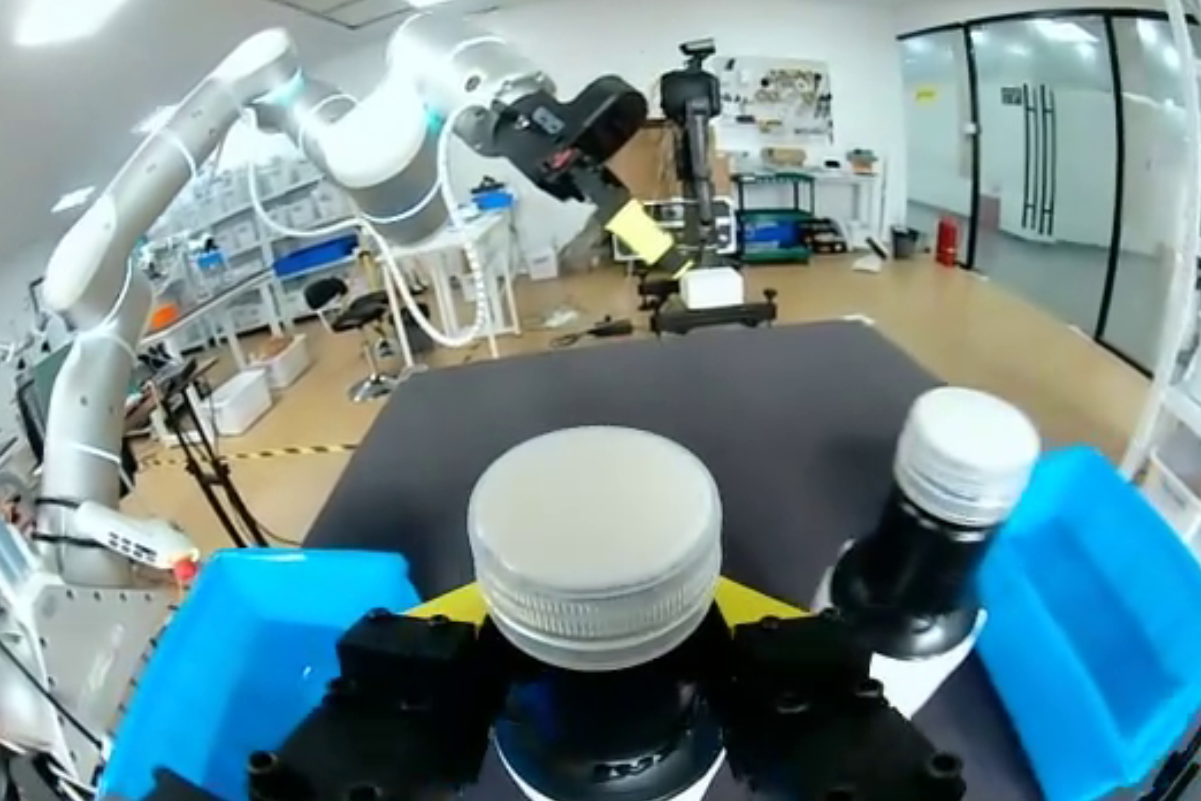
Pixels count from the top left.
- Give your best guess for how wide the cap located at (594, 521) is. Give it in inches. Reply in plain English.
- From the image, the width of the cap located at (594, 521) is estimated at 1.6in.
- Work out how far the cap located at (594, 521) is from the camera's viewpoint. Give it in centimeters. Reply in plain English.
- Looking through the camera, the cap located at (594, 521) is about 7.9cm away.
